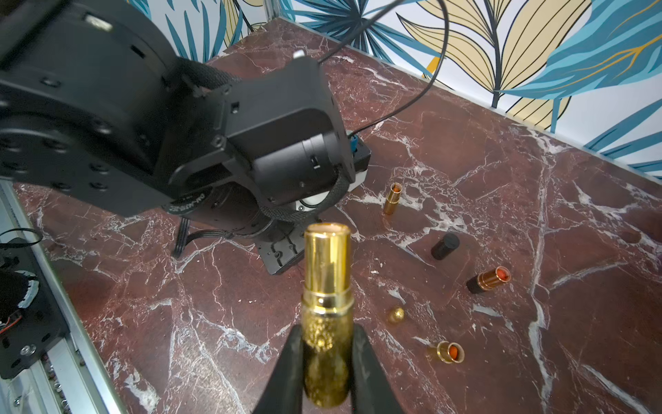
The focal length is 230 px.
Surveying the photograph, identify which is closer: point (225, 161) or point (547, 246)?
point (225, 161)

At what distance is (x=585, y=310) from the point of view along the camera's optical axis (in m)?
0.296

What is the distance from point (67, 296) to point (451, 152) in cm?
64.6

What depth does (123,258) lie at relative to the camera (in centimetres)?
36.0

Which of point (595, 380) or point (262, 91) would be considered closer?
point (262, 91)

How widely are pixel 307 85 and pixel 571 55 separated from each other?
51.0 cm

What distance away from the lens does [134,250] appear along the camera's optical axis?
36.6 centimetres

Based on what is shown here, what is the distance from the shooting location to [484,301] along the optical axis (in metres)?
0.307

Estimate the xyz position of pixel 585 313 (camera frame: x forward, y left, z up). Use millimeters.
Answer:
(295, -331, -129)

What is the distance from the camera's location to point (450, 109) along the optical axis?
1.549 feet

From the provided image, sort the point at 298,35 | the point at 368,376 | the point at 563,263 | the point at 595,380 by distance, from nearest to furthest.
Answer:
1. the point at 368,376
2. the point at 595,380
3. the point at 563,263
4. the point at 298,35

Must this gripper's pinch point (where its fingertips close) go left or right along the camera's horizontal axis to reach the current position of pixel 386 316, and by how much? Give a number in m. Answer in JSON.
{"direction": "right", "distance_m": 0.080}

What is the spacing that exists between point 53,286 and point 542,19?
0.841 meters

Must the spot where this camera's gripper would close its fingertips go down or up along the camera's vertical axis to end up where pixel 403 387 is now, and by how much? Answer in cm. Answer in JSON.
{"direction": "down", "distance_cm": 14.8}

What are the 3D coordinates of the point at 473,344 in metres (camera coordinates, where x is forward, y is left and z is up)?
(0.286, -0.183, -0.161)

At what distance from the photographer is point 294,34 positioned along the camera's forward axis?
0.636 metres

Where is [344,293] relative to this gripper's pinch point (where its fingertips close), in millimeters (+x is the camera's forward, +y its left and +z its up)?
(-16, -6, 22)

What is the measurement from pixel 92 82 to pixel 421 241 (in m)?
0.363

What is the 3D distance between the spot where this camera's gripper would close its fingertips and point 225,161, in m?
0.091

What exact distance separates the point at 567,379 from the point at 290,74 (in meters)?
0.412

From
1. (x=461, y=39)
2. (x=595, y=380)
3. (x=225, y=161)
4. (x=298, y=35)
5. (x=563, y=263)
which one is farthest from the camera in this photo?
(x=298, y=35)

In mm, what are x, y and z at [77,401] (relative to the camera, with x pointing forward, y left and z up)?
(280, 297, -221)

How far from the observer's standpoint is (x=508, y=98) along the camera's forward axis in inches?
18.39

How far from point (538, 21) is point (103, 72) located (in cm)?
56.1

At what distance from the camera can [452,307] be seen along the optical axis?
30.6 cm

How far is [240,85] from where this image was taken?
0.431 ft

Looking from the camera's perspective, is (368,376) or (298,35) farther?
(298,35)
